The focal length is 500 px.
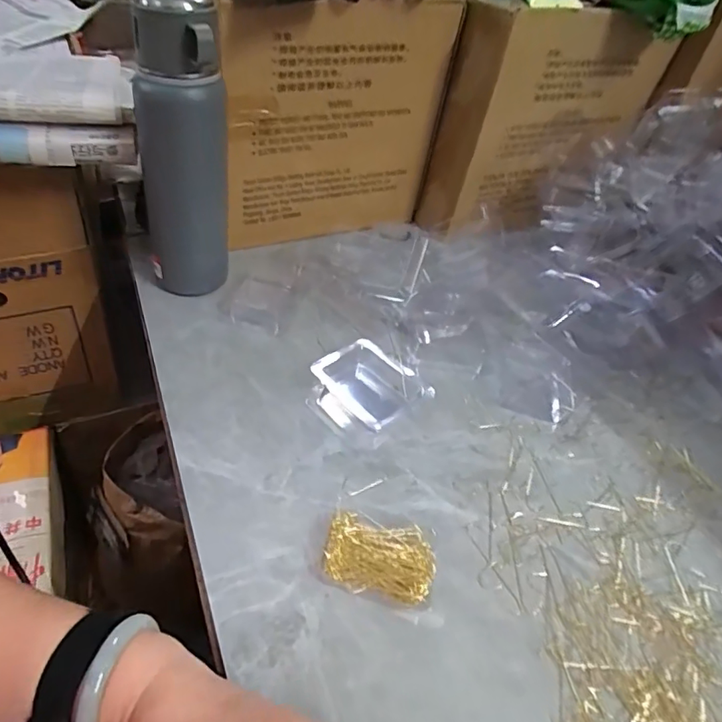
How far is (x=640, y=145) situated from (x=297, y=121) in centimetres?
41.8

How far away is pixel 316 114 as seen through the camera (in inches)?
21.51

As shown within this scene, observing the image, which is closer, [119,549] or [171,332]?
[171,332]

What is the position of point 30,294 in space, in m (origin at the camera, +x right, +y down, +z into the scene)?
(-0.436, -0.087, 0.596)

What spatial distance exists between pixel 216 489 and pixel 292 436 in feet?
0.260

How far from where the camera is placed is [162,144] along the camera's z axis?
0.440 m

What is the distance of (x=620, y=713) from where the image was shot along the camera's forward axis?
325mm

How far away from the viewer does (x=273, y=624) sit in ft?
1.042

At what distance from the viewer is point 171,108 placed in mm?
408

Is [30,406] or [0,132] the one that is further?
[30,406]

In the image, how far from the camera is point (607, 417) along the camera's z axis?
50.4cm

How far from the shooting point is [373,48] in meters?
0.525

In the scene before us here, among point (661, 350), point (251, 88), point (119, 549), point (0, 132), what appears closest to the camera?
point (0, 132)

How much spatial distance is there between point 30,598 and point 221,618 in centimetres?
11.5

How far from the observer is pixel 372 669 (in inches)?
12.25

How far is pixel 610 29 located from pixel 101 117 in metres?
0.562

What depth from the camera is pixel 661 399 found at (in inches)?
21.08

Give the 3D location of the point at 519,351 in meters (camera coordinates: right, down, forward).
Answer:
(0.155, -0.012, 0.535)

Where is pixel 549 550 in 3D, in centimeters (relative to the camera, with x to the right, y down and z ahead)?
(13.2, 13.6, 39.2)

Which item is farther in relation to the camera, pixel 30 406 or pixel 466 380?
pixel 30 406

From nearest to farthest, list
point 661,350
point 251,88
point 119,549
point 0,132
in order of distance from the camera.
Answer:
point 0,132
point 251,88
point 661,350
point 119,549

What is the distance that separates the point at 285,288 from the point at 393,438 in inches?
9.14

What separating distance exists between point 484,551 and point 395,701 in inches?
4.83
